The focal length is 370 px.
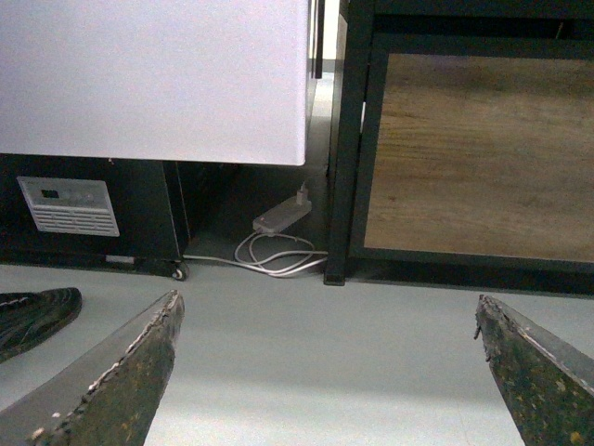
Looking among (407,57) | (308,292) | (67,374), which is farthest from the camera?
(308,292)

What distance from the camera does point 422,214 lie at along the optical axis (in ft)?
2.659

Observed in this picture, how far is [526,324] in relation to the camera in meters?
0.083

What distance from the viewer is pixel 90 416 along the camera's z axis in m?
0.062

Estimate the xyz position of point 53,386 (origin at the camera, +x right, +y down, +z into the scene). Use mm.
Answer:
(-42, 28, 64)

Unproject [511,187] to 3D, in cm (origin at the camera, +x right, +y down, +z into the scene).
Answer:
(43.5, -8.0, 74.1)

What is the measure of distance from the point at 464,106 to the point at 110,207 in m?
0.781

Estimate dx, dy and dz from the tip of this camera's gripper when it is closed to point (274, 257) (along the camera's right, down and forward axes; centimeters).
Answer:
(-6.7, 6.0, 87.0)

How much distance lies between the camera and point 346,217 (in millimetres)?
803

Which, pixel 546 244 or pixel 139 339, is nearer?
pixel 139 339

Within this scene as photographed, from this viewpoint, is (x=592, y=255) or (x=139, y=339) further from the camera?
(x=592, y=255)

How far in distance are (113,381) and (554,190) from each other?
0.873 metres

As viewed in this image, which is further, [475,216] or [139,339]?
[475,216]

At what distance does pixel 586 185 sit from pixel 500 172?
7.04 inches

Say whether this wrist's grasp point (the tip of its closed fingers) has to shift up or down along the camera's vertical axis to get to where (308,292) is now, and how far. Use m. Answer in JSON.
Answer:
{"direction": "down", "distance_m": 0.136}

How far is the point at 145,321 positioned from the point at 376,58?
65.2 cm

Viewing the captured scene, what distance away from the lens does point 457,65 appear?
0.634m

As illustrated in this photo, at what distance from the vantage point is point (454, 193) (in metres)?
0.777

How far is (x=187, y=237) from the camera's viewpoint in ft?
3.111

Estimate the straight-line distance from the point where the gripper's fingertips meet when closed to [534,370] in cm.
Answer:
4.9

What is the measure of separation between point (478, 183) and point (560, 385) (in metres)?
0.771

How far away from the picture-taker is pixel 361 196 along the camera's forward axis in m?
0.764

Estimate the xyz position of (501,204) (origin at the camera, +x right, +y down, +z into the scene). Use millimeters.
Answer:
(434, -47, 777)

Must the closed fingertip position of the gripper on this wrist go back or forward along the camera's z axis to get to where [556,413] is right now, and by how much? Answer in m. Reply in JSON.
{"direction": "back", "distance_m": 0.029}

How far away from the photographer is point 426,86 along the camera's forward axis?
26.44 inches

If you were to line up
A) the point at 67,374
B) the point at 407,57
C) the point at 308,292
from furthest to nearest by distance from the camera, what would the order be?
the point at 308,292, the point at 407,57, the point at 67,374

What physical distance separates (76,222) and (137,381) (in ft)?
3.077
